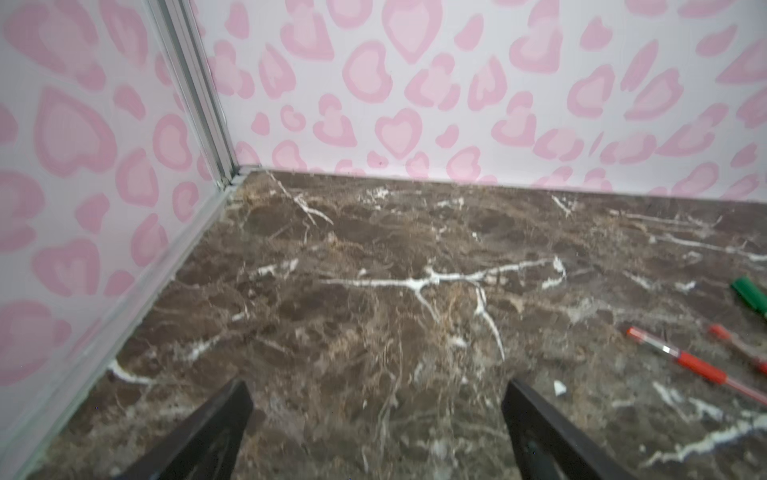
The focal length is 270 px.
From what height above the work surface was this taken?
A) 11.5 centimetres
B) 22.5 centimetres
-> B
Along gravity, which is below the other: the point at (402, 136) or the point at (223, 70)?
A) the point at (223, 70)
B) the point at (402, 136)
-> B
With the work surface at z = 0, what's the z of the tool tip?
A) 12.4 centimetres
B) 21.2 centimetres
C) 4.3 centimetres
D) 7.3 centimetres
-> A
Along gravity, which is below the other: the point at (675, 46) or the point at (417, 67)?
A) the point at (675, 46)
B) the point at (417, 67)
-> B
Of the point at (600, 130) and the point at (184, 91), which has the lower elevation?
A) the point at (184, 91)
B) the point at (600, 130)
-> B
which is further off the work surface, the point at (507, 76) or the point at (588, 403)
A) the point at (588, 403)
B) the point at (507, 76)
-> B
